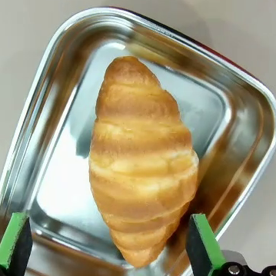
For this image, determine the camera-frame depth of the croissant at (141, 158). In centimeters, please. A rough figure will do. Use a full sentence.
The distance from the camera to the croissant at (141, 158) is 15 cm.

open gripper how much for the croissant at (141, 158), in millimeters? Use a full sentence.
The real width of the croissant at (141, 158) is roughly 61 mm.

